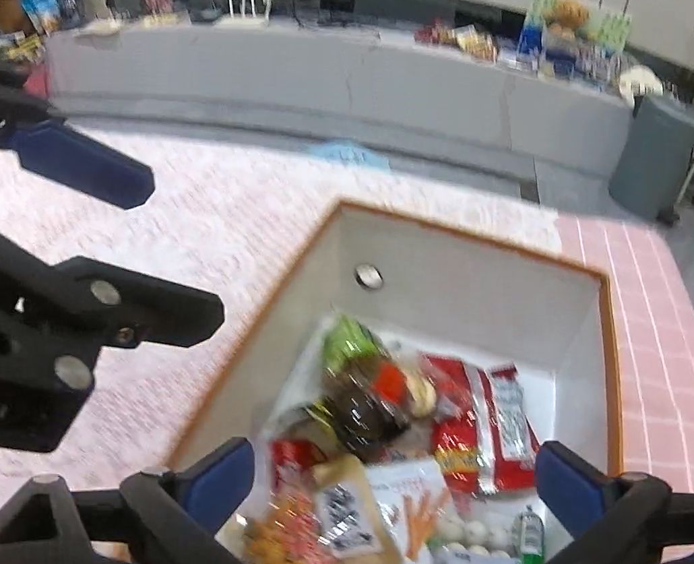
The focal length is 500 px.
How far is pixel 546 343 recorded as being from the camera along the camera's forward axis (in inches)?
14.85

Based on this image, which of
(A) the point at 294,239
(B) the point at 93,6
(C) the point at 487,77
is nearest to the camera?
(A) the point at 294,239

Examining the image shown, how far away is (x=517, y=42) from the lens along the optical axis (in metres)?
1.681

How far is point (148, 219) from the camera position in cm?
53.7

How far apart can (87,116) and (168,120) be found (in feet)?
1.361

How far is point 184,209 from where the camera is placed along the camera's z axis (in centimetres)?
55.1

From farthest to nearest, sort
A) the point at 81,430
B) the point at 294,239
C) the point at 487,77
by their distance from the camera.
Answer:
the point at 487,77 → the point at 294,239 → the point at 81,430

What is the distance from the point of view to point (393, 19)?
5.809 feet

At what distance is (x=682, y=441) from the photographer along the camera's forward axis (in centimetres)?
35.0

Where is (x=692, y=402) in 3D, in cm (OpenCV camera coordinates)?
(32.0, 10.7, 38.2)

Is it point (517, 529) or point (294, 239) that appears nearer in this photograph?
point (517, 529)

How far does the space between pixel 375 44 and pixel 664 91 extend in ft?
3.272

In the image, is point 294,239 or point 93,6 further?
point 93,6

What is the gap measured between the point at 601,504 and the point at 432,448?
23.9 cm

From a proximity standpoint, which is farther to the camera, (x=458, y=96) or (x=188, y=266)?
(x=458, y=96)

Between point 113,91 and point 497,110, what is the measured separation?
1558mm

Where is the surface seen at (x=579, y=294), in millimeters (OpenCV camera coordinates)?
(167, 7, 340)

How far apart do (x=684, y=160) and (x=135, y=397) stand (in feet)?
5.275

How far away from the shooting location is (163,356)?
391 millimetres

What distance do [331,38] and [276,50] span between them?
206mm

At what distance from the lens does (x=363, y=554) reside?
0.236m

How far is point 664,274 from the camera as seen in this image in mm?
529

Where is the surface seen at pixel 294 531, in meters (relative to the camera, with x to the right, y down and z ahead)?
(-0.031, 0.134, 0.251)
